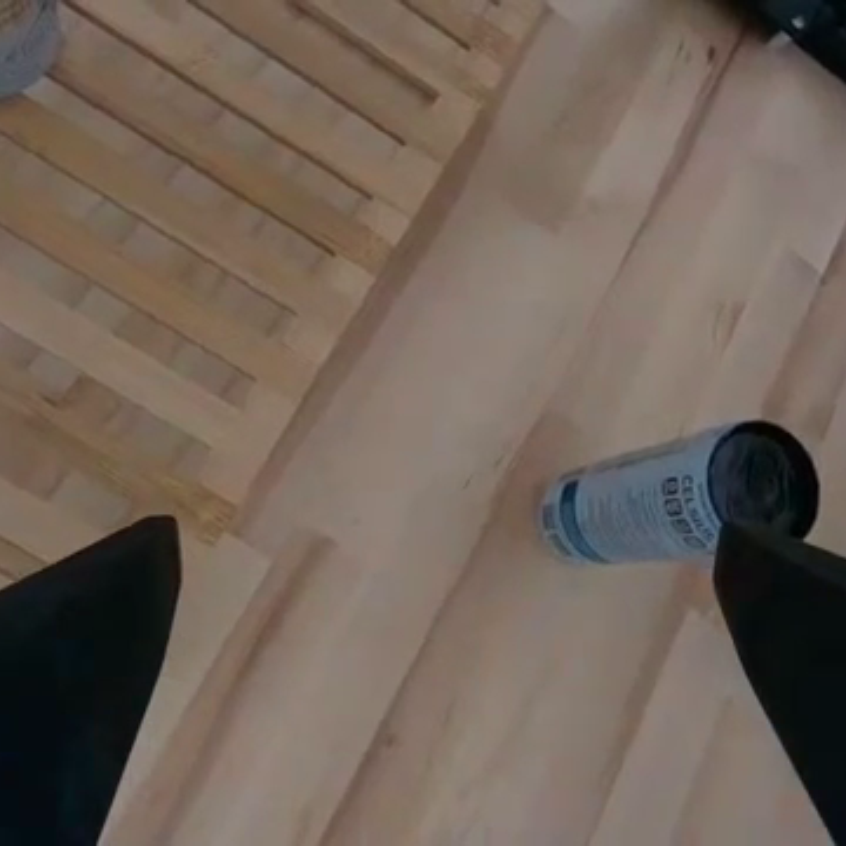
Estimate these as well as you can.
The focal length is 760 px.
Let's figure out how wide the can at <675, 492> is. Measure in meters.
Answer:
0.052
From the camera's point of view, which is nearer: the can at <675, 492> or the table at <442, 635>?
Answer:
can
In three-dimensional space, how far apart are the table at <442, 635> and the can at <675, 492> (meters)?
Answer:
0.163
